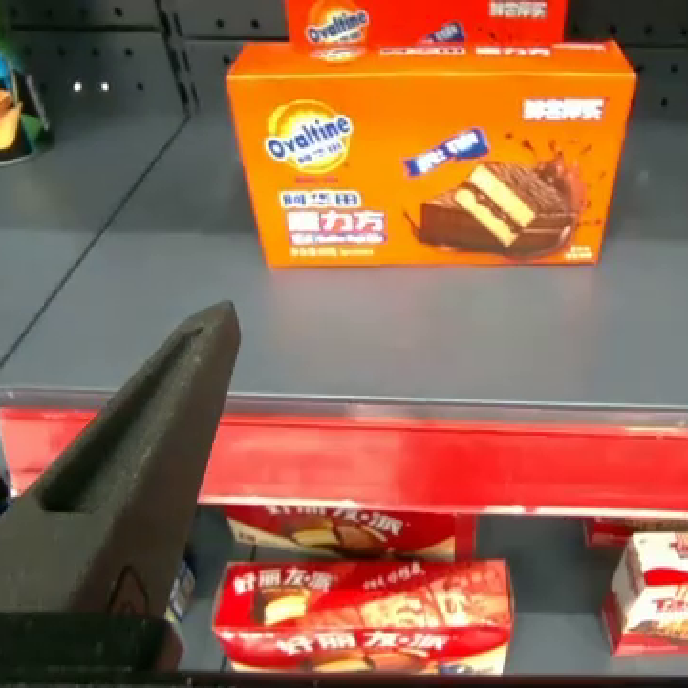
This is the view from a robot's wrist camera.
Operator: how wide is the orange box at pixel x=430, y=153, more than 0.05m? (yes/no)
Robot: Yes
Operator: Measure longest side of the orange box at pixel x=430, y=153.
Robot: 0.174m
